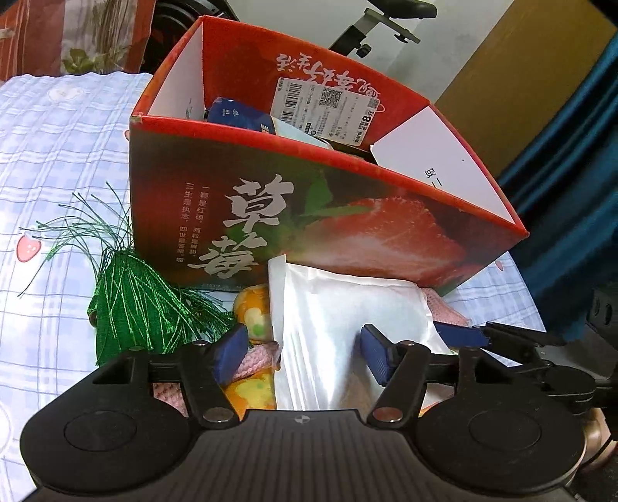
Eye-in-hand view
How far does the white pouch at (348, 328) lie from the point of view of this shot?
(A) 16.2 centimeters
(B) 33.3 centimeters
(A)
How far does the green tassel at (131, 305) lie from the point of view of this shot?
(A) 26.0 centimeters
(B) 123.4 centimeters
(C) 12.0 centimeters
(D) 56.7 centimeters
(C)
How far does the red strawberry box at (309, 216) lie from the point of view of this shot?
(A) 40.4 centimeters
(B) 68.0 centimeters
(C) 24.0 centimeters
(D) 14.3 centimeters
(D)
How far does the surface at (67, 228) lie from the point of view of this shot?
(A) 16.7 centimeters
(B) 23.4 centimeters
(A)
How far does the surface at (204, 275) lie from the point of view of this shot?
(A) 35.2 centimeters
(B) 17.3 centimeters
(B)
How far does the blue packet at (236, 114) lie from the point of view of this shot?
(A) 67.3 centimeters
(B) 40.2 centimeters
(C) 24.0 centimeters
(C)
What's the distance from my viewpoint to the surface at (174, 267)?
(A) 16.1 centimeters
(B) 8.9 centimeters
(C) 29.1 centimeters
(A)
